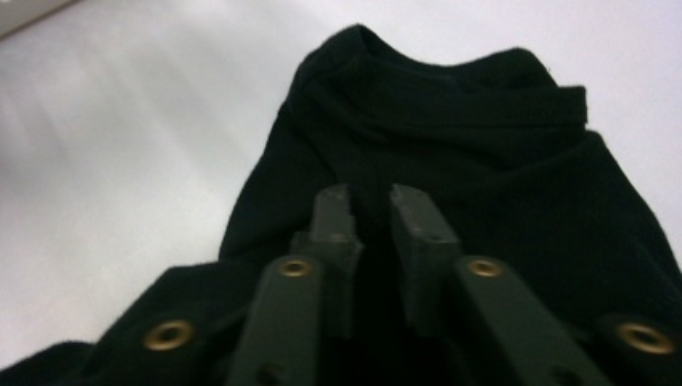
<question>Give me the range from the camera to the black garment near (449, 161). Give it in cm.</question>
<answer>14.3 centimetres</answer>
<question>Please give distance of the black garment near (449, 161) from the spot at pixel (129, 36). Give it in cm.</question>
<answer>22.2 centimetres</answer>
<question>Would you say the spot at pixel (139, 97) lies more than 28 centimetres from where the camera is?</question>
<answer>no</answer>
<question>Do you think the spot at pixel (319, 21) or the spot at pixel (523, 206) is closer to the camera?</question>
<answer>the spot at pixel (523, 206)</answer>
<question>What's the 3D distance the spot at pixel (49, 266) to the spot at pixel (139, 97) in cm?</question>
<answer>10.2 centimetres</answer>
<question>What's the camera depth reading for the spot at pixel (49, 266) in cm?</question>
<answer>16.6 centimetres</answer>
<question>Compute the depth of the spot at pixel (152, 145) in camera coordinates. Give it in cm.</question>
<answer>19.0 centimetres</answer>
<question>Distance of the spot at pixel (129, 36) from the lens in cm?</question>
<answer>22.9 centimetres</answer>
